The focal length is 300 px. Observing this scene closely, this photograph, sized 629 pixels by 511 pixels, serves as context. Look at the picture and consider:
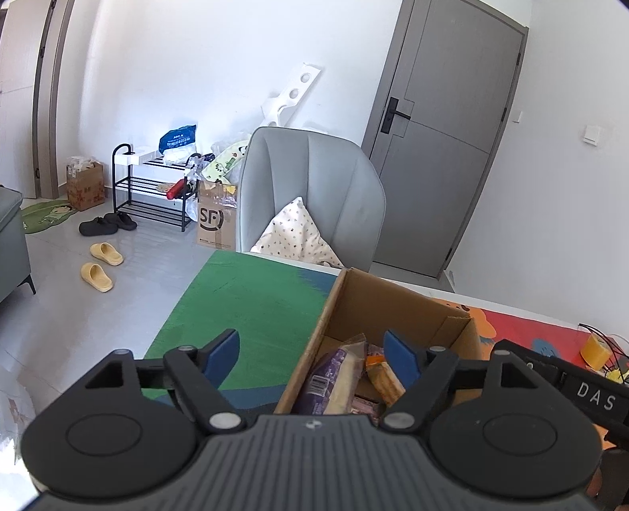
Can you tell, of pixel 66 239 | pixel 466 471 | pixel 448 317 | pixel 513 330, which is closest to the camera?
pixel 466 471

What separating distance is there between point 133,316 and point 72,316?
321 mm

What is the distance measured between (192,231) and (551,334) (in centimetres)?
191.0

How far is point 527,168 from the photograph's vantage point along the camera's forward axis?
48.71 inches

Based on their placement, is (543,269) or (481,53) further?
(481,53)

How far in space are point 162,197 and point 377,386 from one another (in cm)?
196.7

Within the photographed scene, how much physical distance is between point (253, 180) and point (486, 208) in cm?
154.5

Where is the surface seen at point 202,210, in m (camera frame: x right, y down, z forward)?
(-0.638, -0.259, 1.595)

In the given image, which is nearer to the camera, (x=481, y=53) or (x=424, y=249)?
(x=481, y=53)

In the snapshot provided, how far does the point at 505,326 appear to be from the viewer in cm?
45.4

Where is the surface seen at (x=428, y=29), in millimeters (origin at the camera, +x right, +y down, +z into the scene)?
(662, -1317, 1261)

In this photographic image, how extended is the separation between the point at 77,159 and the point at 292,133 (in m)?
2.001

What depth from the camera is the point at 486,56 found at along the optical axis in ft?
4.218

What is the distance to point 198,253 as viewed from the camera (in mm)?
1650

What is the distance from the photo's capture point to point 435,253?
1.965 meters

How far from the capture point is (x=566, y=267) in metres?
0.884

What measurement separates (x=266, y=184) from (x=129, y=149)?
1625 millimetres

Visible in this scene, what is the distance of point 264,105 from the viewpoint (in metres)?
1.487

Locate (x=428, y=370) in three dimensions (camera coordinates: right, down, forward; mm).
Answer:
(35, 35, 82)

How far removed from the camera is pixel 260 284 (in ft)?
1.319

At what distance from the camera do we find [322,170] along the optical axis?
0.824m

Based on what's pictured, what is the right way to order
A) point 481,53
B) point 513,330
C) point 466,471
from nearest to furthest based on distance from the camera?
point 466,471
point 513,330
point 481,53

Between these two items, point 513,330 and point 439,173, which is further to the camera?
point 439,173
